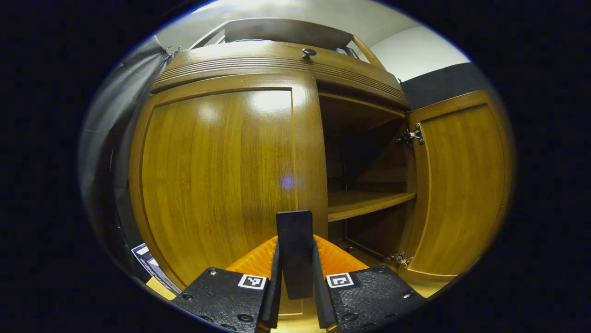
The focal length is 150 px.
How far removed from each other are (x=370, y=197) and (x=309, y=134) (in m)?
0.239

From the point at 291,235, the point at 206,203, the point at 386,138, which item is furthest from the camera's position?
the point at 386,138

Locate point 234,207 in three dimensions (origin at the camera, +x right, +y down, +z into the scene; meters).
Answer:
(-0.066, 0.049, 0.148)

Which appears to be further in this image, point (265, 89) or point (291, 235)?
point (265, 89)

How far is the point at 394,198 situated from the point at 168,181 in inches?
15.11

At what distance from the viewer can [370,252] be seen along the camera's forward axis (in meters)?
0.394

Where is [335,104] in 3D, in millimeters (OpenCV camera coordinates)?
(75, -134, 243)

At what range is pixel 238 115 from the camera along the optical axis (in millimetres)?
152

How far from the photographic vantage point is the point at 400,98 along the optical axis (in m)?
0.245

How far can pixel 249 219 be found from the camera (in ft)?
0.491

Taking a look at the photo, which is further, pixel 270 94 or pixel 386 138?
pixel 386 138

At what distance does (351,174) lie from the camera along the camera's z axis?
0.545m

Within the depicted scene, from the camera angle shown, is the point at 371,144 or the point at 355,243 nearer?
the point at 371,144

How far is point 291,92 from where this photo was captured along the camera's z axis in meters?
0.165

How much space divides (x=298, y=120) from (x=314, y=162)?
5.8 centimetres

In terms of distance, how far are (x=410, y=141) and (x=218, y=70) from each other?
0.414 meters

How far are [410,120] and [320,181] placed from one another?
30.2 centimetres

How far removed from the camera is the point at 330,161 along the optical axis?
58.7cm

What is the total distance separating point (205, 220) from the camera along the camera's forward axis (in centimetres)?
13.9

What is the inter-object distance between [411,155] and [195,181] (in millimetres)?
414

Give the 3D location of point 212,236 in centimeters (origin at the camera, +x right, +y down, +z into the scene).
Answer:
(-9.8, 9.1, 13.8)

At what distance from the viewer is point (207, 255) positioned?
0.435ft

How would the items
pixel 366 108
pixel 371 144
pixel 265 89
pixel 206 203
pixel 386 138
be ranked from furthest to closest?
pixel 371 144
pixel 386 138
pixel 366 108
pixel 265 89
pixel 206 203
